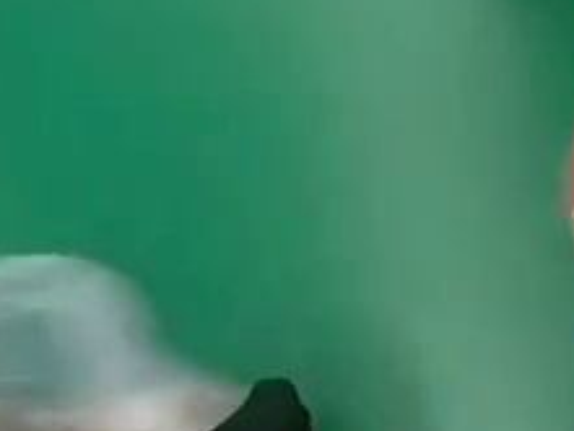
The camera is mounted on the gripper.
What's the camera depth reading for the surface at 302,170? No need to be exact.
Somewhere near 363 millimetres.
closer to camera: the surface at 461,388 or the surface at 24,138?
It's the surface at 461,388.
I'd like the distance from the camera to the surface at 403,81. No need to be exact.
I'd estimate 356 millimetres.
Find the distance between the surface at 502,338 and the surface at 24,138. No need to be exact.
Close to 259 millimetres.
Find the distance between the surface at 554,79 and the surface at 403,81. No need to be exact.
Somewhere around 63 millimetres.
